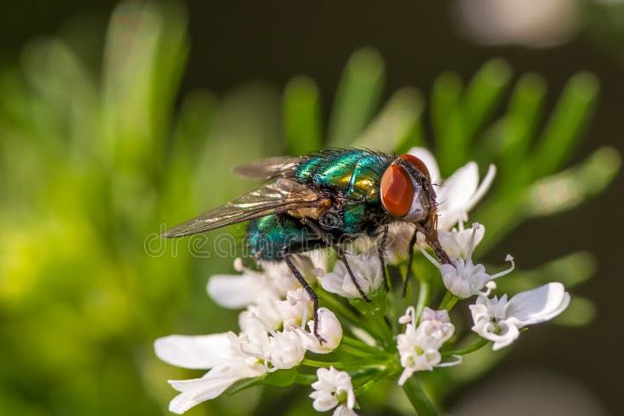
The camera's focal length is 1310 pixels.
Give me the direct distance from the umbel flower head at (x=354, y=326) to the green metallic fly at (x=327, y=207).
Best guess: 0.5 centimetres.

